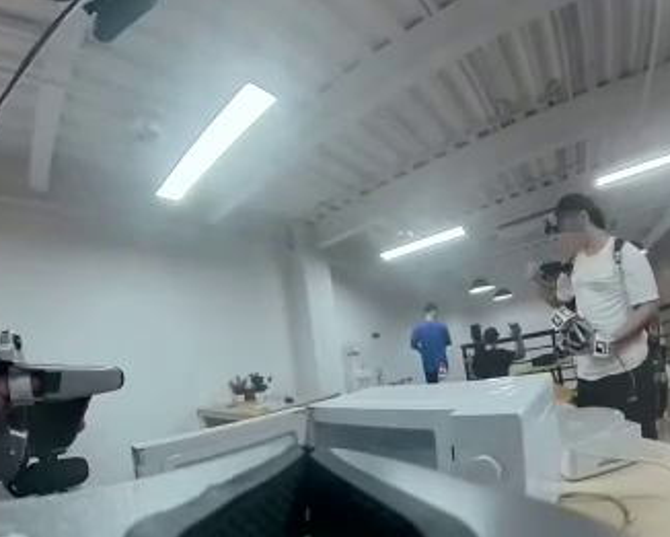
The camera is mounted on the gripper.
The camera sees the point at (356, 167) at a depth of three hundred seventeen centimetres.
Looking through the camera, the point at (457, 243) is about five hundred forty-eight centimetres away.
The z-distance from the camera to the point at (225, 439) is forty-five centimetres.
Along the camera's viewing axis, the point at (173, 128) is two hundred fifteen centimetres out.
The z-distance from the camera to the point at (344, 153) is two hundred ninety centimetres.
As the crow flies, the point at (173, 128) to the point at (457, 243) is four hundred eighty-one centimetres.
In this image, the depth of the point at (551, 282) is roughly one hundred forty-six centimetres.
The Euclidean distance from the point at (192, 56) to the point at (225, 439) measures two hundred eleven centimetres.
